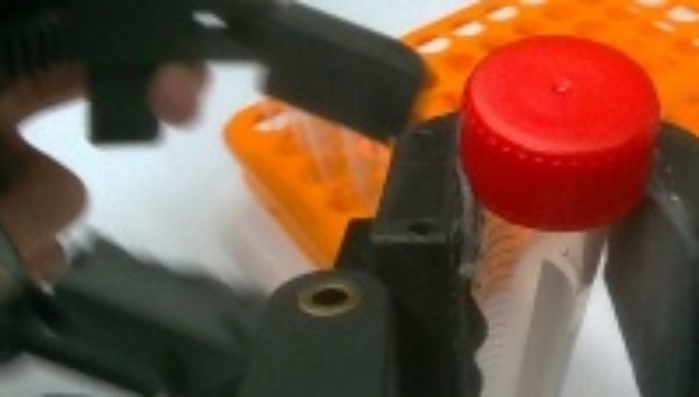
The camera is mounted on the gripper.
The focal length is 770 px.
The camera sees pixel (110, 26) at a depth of 175 mm.
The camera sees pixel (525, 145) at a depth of 68 mm.
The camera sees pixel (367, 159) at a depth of 280 mm.
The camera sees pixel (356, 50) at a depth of 175 mm.
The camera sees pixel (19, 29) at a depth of 170 mm.
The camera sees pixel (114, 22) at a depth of 175 mm.
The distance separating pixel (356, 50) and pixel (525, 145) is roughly 112 mm.
